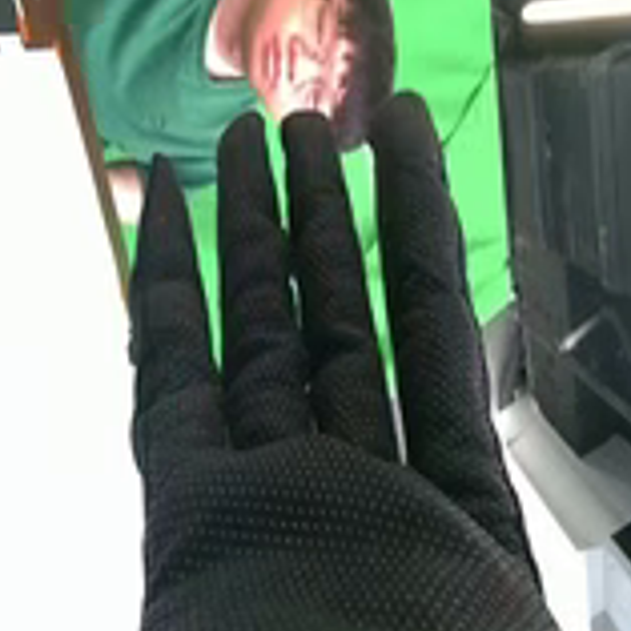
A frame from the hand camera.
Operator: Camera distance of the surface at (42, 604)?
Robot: 25.3 cm
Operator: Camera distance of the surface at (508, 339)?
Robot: 322.2 cm
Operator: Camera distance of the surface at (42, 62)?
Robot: 38.9 cm
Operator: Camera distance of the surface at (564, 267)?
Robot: 259.5 cm
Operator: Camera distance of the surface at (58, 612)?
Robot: 26.5 cm
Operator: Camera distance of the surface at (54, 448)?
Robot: 29.4 cm
